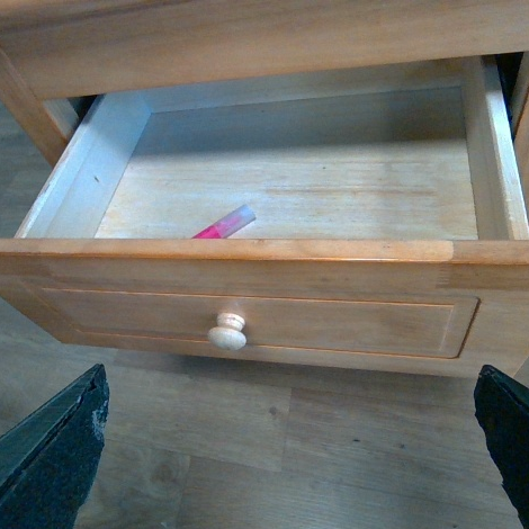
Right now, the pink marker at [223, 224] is two hundred ninety-four millimetres from the gripper tips.
